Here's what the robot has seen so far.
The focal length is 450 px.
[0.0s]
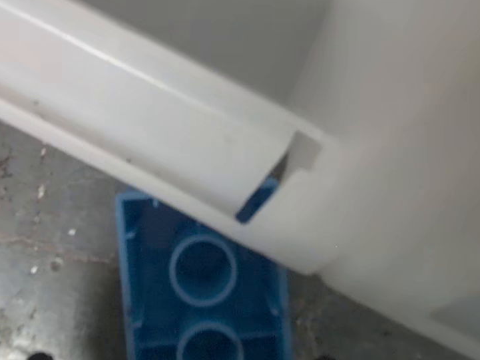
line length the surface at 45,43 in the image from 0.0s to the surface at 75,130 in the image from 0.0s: 1.4 cm
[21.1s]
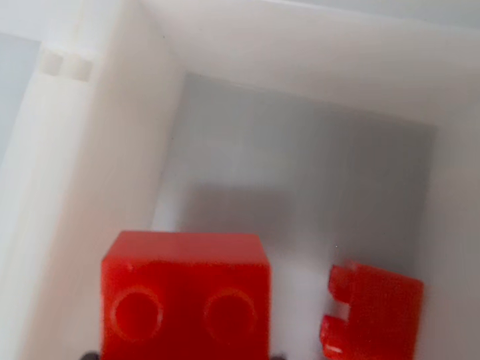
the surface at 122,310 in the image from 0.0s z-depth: 11.1 cm
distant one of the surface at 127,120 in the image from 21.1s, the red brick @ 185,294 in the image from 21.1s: the surface at 127,120 in the image from 21.1s
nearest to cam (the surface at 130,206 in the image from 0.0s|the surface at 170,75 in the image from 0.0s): the surface at 170,75 in the image from 0.0s
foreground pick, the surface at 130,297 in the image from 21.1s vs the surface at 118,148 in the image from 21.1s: the surface at 130,297 in the image from 21.1s
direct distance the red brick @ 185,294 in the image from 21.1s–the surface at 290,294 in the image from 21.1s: 10.0 cm
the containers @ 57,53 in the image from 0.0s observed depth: 6.2 cm
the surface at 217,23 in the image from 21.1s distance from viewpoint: 12.8 cm
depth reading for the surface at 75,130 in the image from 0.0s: 7.0 cm
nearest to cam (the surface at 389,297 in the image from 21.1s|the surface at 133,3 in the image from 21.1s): the surface at 133,3 in the image from 21.1s
